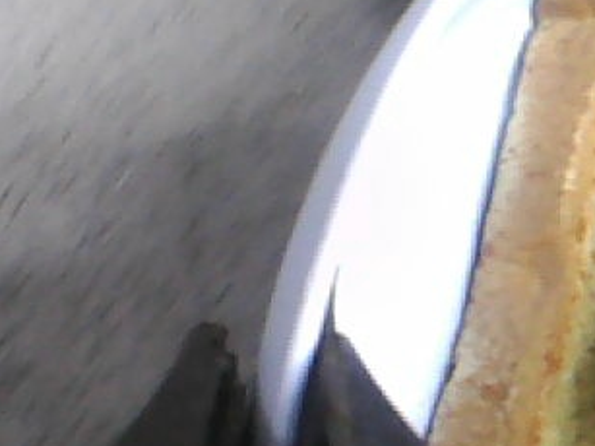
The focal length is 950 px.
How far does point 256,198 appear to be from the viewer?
227 mm

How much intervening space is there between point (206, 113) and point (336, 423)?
140 mm

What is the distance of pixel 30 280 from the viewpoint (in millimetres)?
199

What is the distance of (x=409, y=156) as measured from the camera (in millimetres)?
157

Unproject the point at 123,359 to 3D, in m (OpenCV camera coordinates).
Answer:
(-0.038, 0.029, 0.205)

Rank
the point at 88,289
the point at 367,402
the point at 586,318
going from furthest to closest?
the point at 88,289 → the point at 586,318 → the point at 367,402

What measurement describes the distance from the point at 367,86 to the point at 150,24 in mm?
116

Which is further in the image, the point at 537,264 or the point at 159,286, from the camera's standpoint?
the point at 159,286

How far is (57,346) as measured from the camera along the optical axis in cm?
19.9

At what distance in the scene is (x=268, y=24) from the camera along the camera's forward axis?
23.7cm

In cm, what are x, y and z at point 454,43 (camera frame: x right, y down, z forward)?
(2.7, -3.0, 16.0)

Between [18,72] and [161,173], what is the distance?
0.126ft

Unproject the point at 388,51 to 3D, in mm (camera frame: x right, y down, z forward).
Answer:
(12, -22, 120)

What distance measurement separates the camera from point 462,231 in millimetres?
166

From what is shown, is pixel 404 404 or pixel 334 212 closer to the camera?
pixel 334 212

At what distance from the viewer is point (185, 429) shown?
0.305 feet

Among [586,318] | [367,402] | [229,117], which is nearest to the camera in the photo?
[367,402]

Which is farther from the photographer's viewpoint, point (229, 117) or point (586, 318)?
point (229, 117)

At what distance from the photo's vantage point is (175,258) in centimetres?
21.4

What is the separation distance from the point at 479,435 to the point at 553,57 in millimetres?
67

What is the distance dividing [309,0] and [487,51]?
8.7cm

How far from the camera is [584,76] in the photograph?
163mm

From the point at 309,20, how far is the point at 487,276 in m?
0.10
